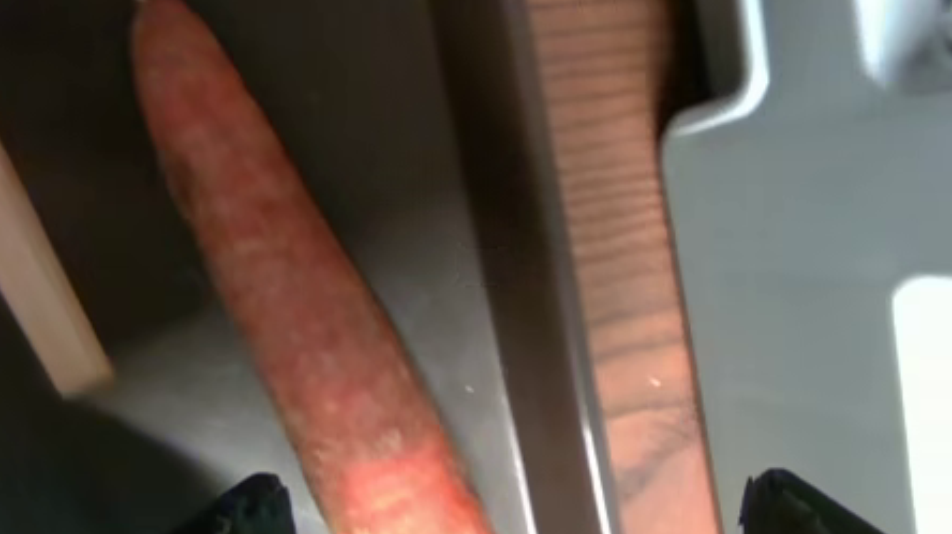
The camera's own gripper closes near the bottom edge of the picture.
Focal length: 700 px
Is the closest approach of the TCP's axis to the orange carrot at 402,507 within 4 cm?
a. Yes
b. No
a. Yes

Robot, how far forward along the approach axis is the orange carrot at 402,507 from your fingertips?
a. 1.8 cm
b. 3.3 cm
a. 1.8 cm

